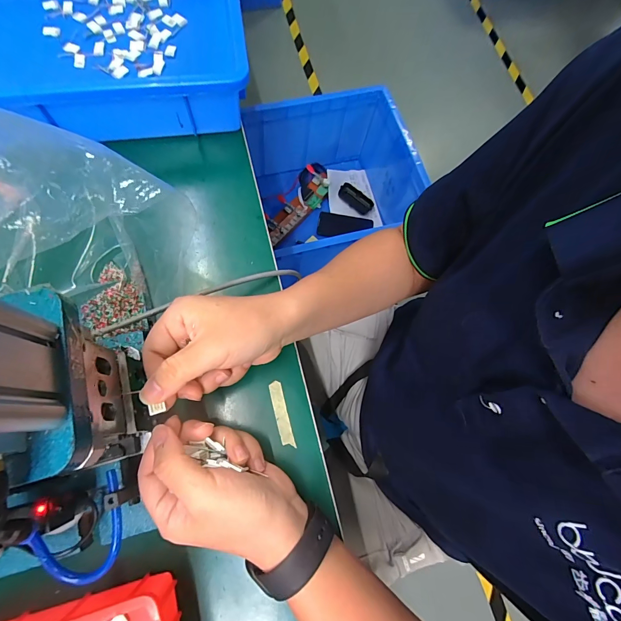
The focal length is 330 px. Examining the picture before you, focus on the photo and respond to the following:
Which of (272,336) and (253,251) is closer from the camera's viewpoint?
(272,336)

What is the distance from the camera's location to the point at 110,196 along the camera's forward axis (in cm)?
34.6

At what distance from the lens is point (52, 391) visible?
14.0cm

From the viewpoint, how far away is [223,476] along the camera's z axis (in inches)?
8.73

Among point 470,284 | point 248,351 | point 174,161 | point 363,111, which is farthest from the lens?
point 363,111

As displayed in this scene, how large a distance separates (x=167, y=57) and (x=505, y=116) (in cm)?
194.2

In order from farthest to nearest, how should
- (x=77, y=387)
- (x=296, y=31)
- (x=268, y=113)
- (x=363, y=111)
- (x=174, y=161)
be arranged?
(x=296, y=31)
(x=363, y=111)
(x=268, y=113)
(x=174, y=161)
(x=77, y=387)

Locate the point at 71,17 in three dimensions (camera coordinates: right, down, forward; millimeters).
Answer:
(-324, -394, 438)

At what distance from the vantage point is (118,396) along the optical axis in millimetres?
233

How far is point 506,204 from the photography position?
256 millimetres

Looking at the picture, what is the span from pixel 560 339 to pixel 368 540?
0.417m

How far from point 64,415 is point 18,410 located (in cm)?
2.6

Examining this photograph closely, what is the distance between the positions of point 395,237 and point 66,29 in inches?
20.27

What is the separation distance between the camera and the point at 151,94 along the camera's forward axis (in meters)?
0.337

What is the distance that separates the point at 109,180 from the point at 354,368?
414mm

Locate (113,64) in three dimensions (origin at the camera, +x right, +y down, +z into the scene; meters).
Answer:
(-0.255, -0.316, 0.420)

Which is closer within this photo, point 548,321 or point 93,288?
point 548,321

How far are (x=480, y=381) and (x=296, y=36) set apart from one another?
1.895m

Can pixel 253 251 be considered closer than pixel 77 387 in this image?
No

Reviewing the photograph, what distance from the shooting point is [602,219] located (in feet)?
0.580

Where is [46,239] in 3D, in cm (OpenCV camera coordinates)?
(-28.2, -7.5, 33.7)

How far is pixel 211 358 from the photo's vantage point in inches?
9.18

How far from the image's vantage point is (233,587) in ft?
0.887
